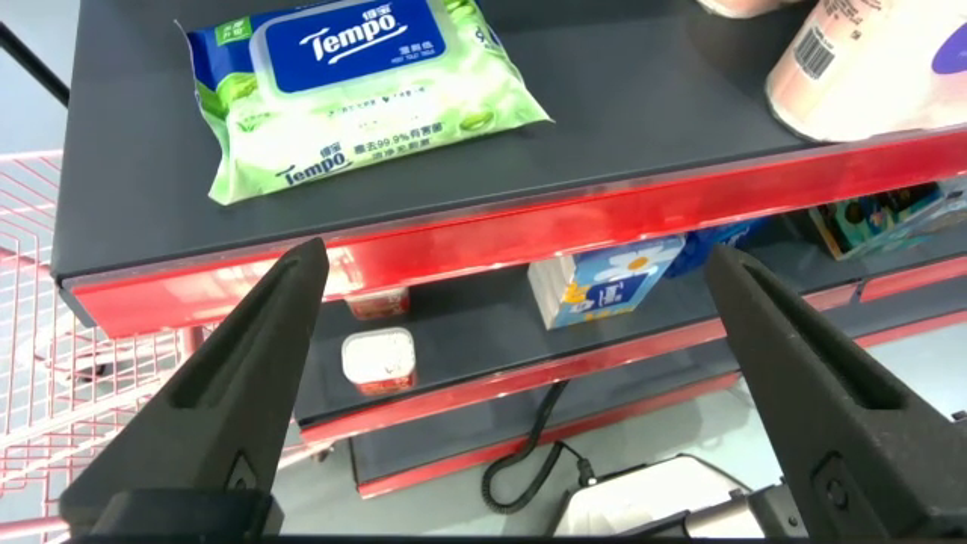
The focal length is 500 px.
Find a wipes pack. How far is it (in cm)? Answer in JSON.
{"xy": [363, 91], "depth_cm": 27.3}
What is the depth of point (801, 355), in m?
0.089
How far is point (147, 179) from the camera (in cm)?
30.0
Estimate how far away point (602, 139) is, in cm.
33.3
